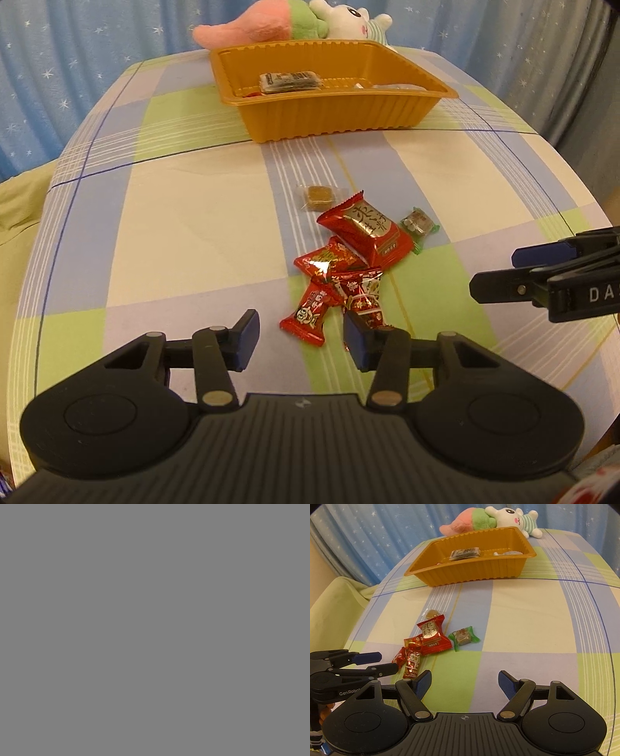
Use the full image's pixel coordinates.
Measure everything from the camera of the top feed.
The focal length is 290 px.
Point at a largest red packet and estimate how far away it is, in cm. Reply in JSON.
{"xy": [368, 232], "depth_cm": 20.1}
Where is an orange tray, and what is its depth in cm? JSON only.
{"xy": [329, 115], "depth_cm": 28.1}
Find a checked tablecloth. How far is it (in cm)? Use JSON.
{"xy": [174, 232], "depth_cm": 22.9}
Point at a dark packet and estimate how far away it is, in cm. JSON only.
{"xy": [289, 81], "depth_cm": 34.9}
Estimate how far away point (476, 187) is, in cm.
28.3
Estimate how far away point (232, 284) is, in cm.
20.5
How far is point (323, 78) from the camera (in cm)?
40.4
